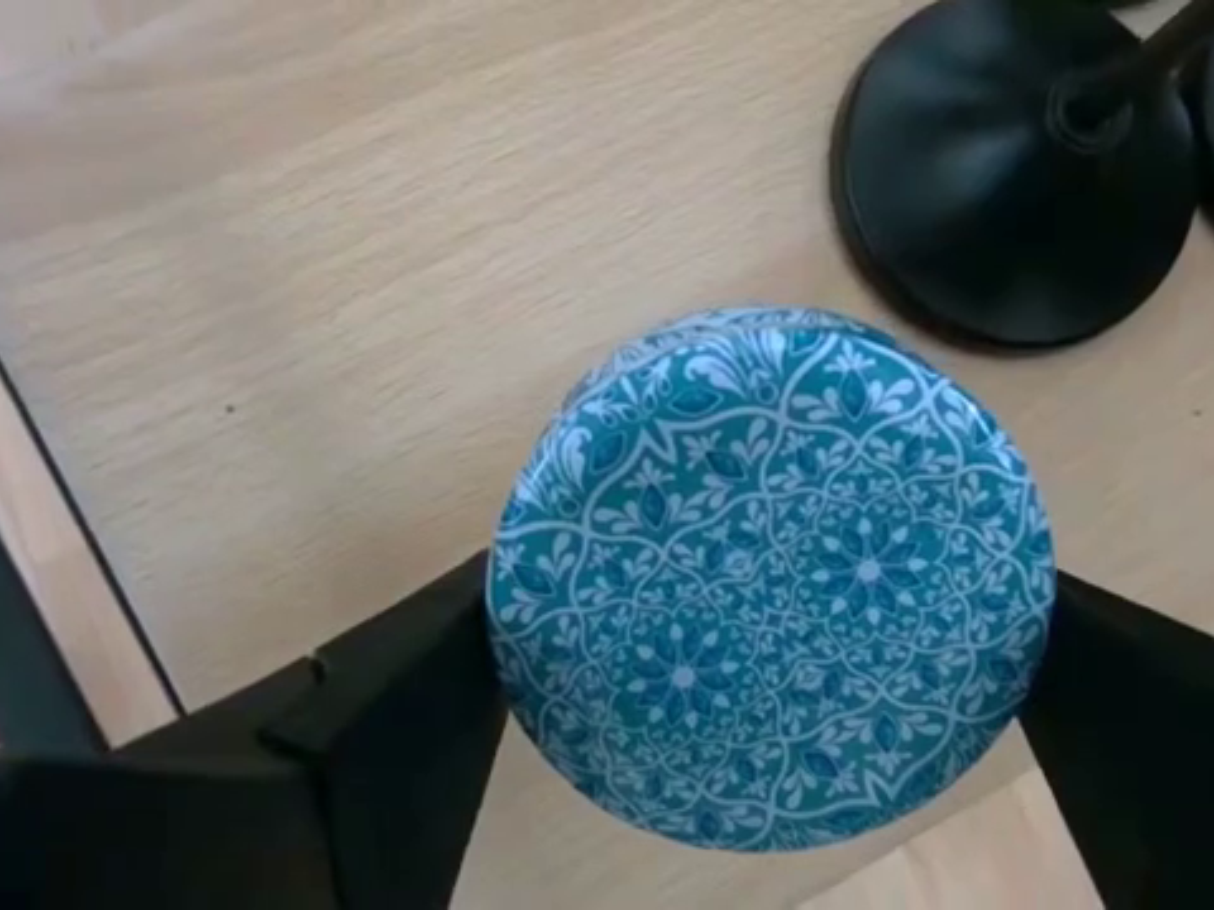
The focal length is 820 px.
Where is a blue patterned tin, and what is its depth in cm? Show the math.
Location: (767, 582)
Edge pixels: (612, 813), (924, 364)
Apparent size = sqrt((924 - 612)**2 + (813 - 364)**2) = 547 px
Real size ~ 5.8 cm
Distance = focal length * real size / apparent size = 820 * 5.8 / 547 = 8.7 cm
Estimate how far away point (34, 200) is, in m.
0.140
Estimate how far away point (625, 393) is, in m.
0.078
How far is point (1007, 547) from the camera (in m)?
0.081
